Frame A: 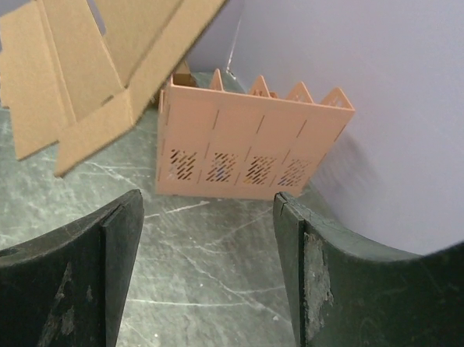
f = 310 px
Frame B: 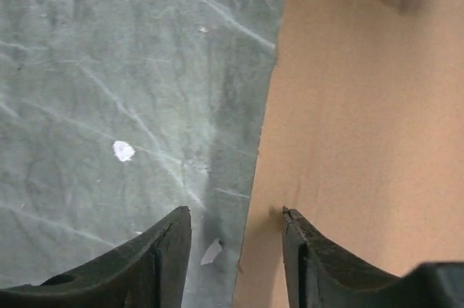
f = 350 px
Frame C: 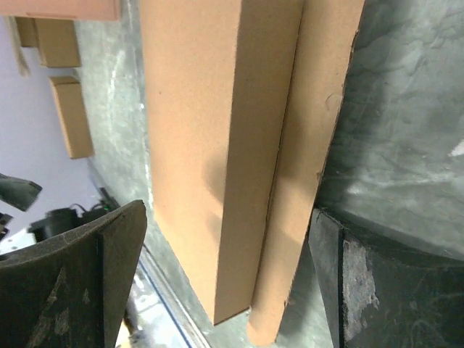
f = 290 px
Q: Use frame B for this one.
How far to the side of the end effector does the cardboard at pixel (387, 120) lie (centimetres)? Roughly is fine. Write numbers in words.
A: seven centimetres to the right
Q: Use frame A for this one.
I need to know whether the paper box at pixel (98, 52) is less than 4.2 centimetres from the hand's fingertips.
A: no
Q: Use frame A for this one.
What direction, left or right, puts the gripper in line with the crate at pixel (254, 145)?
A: right
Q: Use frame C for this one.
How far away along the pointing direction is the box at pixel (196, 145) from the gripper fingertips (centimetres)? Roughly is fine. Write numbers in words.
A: three centimetres
